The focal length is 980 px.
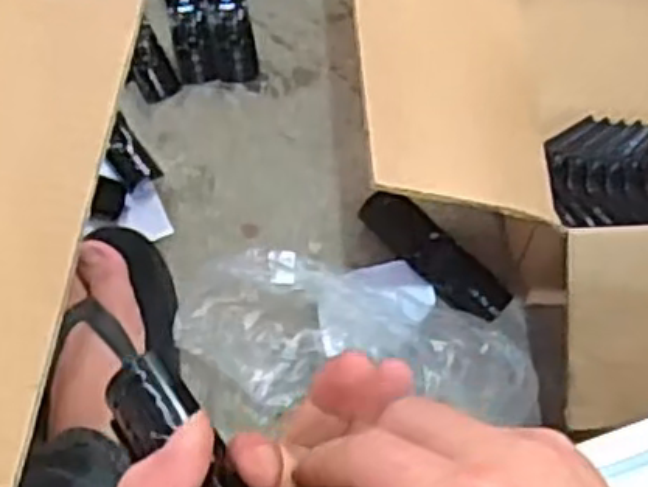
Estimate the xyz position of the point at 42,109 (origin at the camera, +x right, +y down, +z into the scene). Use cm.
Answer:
(-13.5, -6.3, 47.8)

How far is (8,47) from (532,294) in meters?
0.411

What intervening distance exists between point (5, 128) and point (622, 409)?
42.1 centimetres

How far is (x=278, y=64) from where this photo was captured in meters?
0.826

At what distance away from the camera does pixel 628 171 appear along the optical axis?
0.666 metres

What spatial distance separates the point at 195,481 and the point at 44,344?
6.17 inches

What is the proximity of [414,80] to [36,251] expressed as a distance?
0.836ft

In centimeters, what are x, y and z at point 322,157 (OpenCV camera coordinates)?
(-0.1, -6.7, 79.1)

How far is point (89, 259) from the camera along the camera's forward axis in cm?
68.6

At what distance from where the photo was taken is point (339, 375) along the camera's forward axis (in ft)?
1.068

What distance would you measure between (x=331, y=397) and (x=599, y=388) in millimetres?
362

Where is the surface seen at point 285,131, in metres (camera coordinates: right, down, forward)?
(-0.031, -0.090, 0.808)

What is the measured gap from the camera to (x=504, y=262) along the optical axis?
0.748m

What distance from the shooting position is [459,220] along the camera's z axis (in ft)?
2.474

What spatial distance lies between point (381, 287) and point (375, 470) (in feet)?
1.479

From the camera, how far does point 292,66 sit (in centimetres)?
82.5

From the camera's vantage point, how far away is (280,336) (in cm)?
69.8

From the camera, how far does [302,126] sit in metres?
0.807
